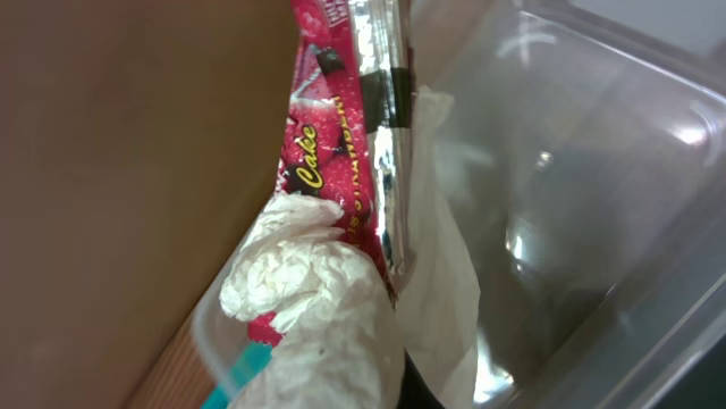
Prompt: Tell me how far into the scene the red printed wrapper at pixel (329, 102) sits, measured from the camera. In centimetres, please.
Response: 10.3 cm.

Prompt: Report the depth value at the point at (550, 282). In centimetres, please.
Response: 24.4 cm.

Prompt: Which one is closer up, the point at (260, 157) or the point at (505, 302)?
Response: The point at (505, 302).

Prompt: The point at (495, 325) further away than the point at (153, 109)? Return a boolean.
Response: True

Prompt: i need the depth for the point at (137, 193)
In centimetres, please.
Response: 23.8 cm.

